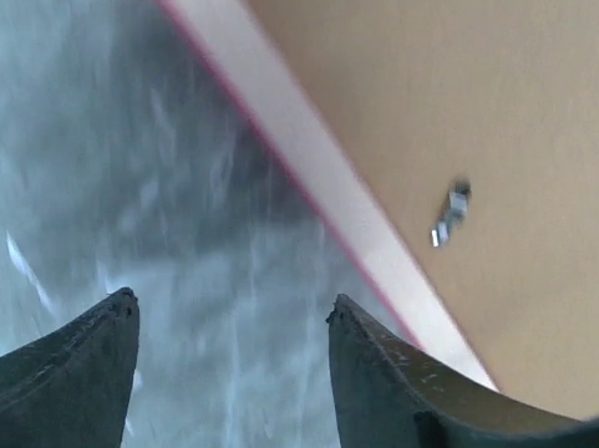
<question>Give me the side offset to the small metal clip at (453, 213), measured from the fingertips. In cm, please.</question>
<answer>7.3 centimetres right</answer>
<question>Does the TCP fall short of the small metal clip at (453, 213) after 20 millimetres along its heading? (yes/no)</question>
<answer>Yes</answer>
